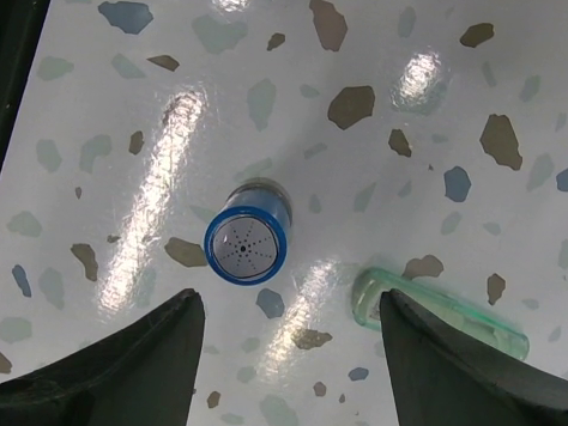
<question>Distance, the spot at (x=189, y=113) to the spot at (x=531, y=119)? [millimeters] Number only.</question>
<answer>145</answer>
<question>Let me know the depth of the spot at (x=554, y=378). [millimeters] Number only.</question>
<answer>76</answer>
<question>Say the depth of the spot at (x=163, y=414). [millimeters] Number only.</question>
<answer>102</answer>
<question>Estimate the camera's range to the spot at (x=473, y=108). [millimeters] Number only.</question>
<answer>199</answer>
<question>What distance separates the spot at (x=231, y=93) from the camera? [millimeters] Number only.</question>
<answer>202</answer>
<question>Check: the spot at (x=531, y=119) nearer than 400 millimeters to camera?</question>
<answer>Yes</answer>
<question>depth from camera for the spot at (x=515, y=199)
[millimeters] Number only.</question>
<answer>207</answer>
